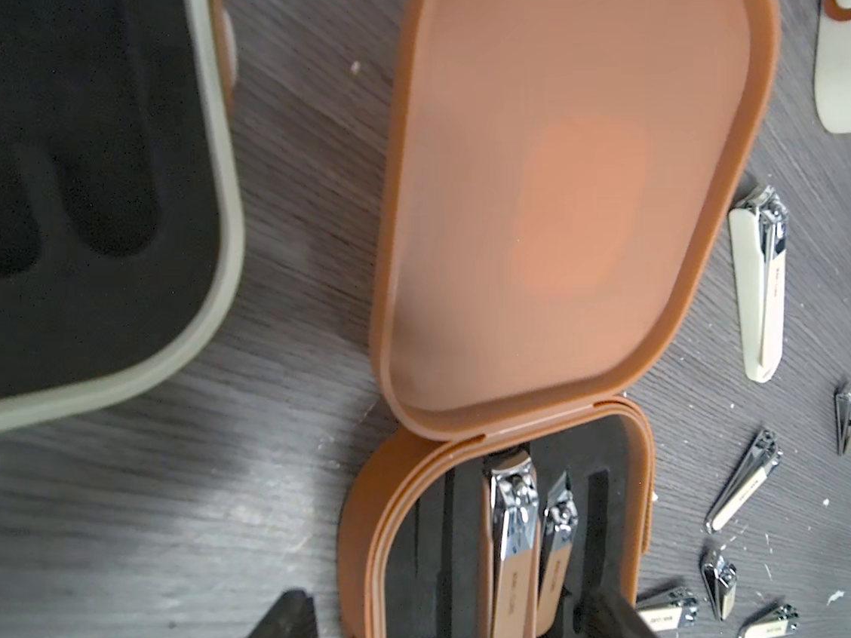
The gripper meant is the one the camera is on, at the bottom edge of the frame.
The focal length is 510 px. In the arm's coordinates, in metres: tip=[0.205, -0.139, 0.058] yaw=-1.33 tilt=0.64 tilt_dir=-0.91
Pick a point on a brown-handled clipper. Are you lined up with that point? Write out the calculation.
Brown-handled clipper: at (511, 480)
Where the gripper would land if lowered vertically: (370, 545)
Error right in the image ≈ 0.042 m
Error up in the image ≈ 0.003 m
Image right, in the arm's axes = (cos(yaw), sin(yaw)) = (cos(-1.33), sin(-1.33)) = (0.238, -0.971)
Image up, in the arm's axes = (-sin(yaw), cos(yaw)) = (0.971, 0.238)
Move = error right × image right + error up × image up = 0.042 × (0.238, -0.971) + 0.003 × (0.971, 0.238) = (0.013, -0.040) m
Goal = tip + move = (0.205, -0.139) + (0.013, -0.040) = (0.218, -0.179) m
Length of the move = √(0.013² + (-0.040)²) = 0.042 m
Lined up (within 0.02 m)? 0.042 ≥ 0.02, so no
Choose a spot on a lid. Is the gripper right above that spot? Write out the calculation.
Lid: at (591, 32)
Where the gripper would land if lowered vertically: (370, 545)
Error right in the image ≈ 0.042 m
Error up in the image ≈ 0.103 m
Image right, in the arm's axes = (cos(yaw), sin(yaw)) = (cos(-1.33), sin(-1.33)) = (0.238, -0.971)
Image up, in the arm's axes = (-sin(yaw), cos(yaw)) = (0.971, 0.238)
Move = error right × image right + error up × image up = 0.042 × (0.238, -0.971) + 0.103 × (0.971, 0.238) = (0.110, -0.016) m
Goal = tip + move = (0.205, -0.139) + (0.110, -0.016) = (0.315, -0.155) m
Length of the move = √(0.110² + (-0.016)²) = 0.111 m
Lined up (within 0.02 m)? 0.111 ≥ 0.02, so no
